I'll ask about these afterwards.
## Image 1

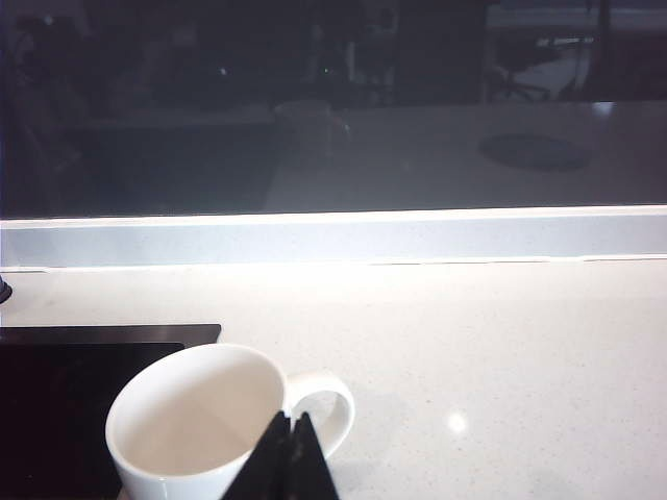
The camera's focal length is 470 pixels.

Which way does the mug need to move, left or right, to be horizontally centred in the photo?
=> Right.
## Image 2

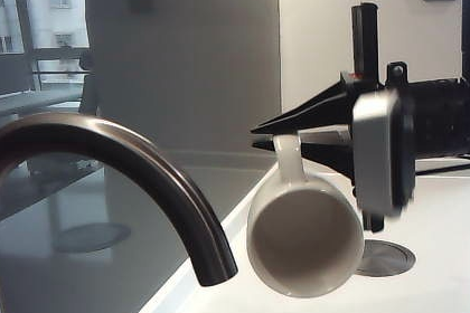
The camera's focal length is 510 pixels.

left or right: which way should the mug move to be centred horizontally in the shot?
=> Left.
